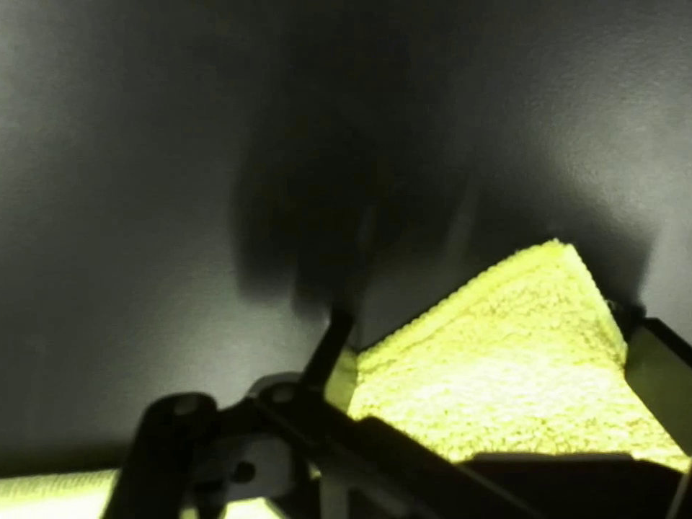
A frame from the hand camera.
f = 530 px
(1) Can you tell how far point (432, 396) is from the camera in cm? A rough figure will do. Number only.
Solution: 16
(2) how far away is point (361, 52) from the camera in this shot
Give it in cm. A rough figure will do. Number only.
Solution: 13
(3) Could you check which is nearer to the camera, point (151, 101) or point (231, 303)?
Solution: point (151, 101)
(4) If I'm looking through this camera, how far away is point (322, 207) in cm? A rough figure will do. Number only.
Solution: 14
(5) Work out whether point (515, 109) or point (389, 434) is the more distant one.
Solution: point (515, 109)
